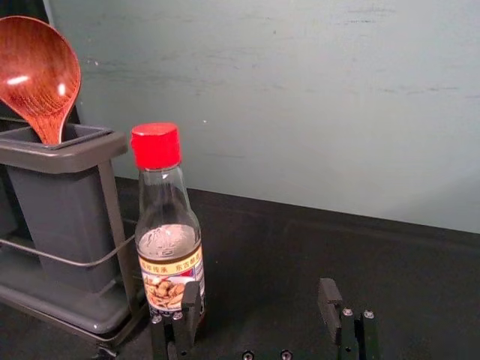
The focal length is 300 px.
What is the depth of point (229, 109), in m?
0.735
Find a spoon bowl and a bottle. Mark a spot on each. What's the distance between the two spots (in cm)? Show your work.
Spoon bowl: at (40, 78), depth ≈ 22.0 cm
Bottle: at (167, 232), depth ≈ 20.3 cm
Offset in the image plane ≈ 15.0 cm
Depth offset = 22.0 - 20.3 = 1.7 cm
Straight-line distance = √(offset in the image plane² + depth offset²) = √(15.0² + 1.7²) = 15.1 cm
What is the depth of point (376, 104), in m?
0.622
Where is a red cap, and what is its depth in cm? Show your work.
Position in the image: (155, 142)
Edges: (132, 148), (179, 143)
Apparent size = √((179 - 132)² + (148 - 143)²) = 47 px
Actual size ≈ 3.0 cm
Depth = focal length · actual size / apparent size = 300 · 3.0 / 47 = 19.1 cm
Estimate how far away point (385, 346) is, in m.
0.248
